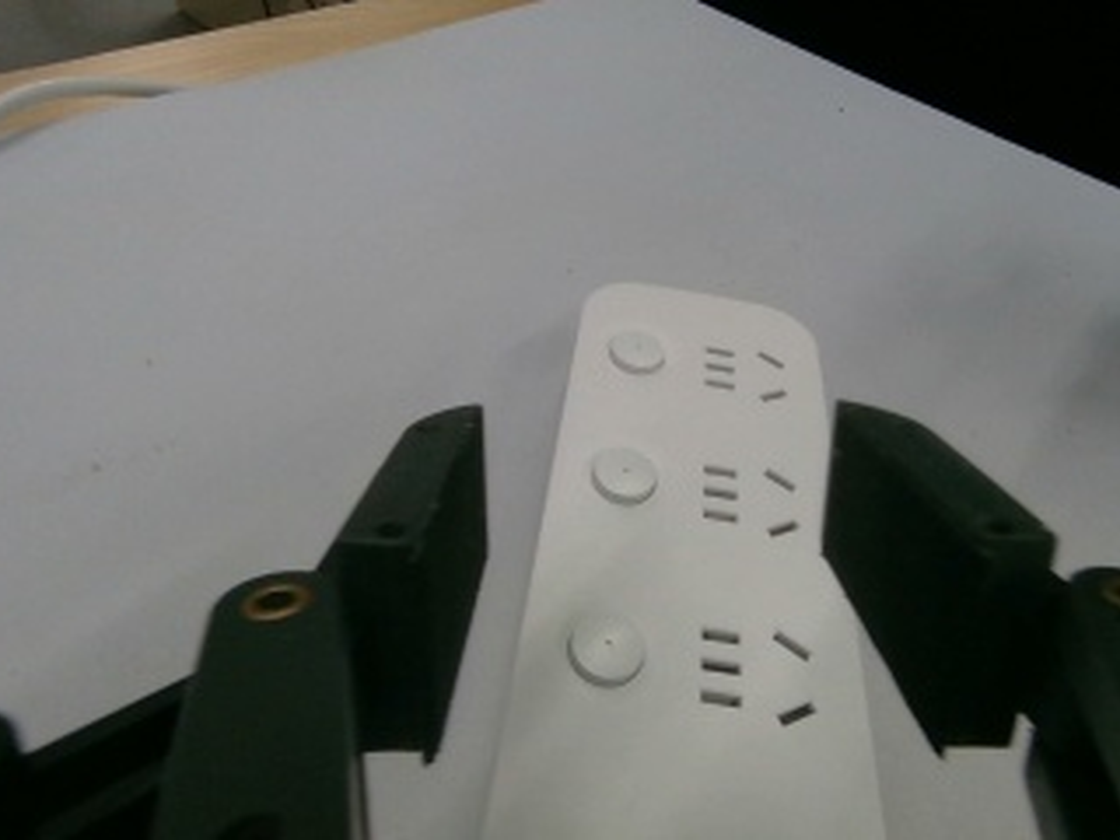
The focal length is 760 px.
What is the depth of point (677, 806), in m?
0.126
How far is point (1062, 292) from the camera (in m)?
0.300
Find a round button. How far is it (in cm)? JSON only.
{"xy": [610, 652], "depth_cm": 14.1}
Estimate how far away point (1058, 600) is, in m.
0.070
